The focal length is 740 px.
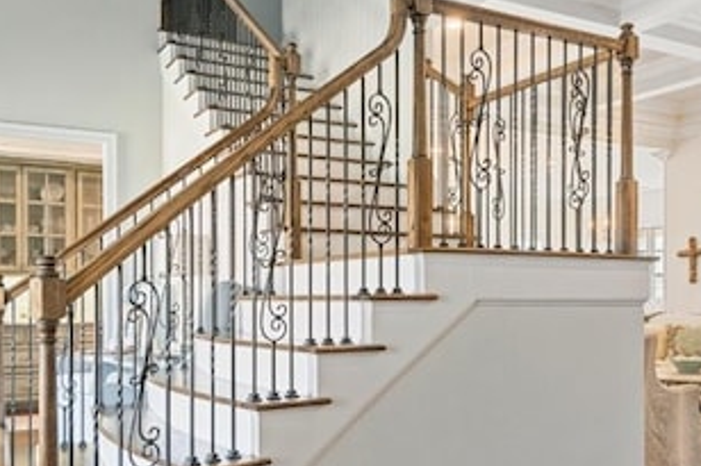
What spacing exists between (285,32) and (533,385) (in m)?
5.51

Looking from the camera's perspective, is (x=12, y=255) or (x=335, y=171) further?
(x=12, y=255)

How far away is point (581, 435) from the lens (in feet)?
10.9

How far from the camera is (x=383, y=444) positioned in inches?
109

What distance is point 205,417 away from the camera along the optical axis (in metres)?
2.75

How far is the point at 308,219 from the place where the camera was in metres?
4.77

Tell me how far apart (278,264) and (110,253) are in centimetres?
180

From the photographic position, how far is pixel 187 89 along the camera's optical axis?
5.96 meters

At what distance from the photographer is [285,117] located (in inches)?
110

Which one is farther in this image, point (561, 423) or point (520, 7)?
point (520, 7)

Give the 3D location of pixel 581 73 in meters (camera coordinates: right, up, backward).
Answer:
(1.13, 0.77, -3.79)

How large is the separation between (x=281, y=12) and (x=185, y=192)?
6.53 meters

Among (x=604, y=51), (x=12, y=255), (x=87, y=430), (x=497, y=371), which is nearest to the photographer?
(x=497, y=371)

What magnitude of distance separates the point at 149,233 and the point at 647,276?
2422mm

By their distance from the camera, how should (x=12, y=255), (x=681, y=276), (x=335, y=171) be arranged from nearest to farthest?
(x=335, y=171), (x=12, y=255), (x=681, y=276)

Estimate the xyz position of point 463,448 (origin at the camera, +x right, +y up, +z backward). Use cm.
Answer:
(46, -90, -298)

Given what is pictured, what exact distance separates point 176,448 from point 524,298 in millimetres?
1576

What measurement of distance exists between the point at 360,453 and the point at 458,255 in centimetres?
89

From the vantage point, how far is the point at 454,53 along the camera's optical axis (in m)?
6.79

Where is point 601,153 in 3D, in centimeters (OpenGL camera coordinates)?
(283, 87, -859)

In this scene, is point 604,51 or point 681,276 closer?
point 604,51

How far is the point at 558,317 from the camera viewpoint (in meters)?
3.29

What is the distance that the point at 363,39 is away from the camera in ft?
21.5
